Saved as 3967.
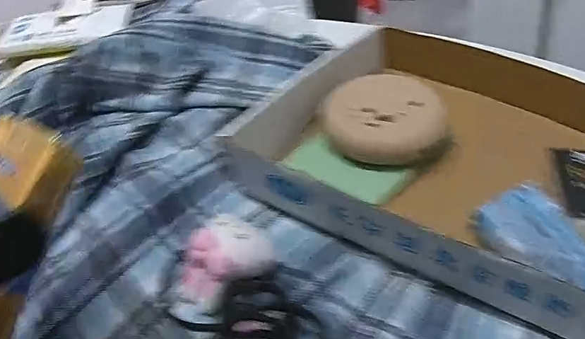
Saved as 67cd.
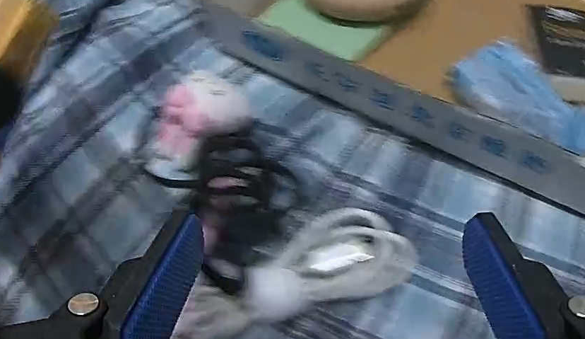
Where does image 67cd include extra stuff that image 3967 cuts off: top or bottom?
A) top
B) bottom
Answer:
B
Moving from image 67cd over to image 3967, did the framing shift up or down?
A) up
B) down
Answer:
A
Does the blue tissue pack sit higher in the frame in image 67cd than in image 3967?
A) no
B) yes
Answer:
B
